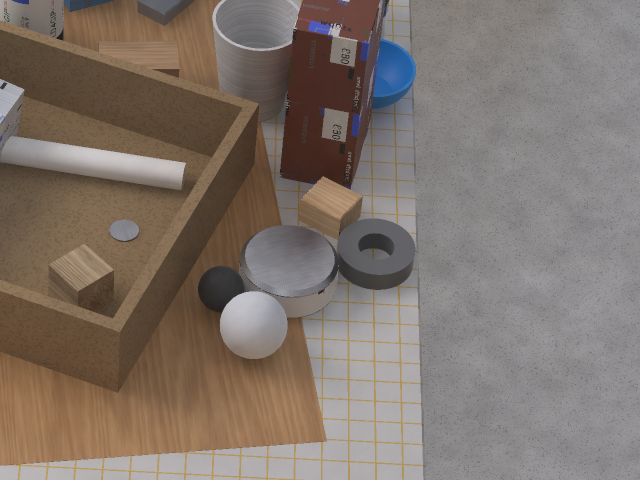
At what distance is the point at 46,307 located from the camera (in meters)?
2.04

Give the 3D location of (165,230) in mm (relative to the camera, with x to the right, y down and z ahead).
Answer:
(-136, -8, 2211)

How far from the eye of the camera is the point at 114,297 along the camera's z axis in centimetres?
215.1

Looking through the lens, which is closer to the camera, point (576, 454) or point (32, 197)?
point (32, 197)

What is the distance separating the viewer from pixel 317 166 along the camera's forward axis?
225.3cm

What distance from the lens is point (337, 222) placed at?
2208 mm

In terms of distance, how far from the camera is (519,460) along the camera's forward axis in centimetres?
328.5

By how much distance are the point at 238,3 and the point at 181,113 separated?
12.1cm

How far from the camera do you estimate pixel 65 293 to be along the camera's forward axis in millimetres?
2118

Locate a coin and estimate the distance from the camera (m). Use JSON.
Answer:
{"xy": [124, 230], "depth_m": 2.204}

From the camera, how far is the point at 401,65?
236.3cm

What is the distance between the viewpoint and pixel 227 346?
2.10 meters

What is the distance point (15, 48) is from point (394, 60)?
0.36m

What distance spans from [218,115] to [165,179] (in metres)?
0.07

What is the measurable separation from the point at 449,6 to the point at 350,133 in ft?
5.66

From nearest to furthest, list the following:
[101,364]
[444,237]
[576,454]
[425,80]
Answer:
[101,364], [576,454], [444,237], [425,80]

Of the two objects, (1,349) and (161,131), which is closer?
(1,349)

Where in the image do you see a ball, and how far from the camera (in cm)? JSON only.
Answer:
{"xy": [253, 325], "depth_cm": 207.8}

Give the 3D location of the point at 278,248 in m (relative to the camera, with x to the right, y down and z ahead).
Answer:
(-0.036, 0.007, 2.162)
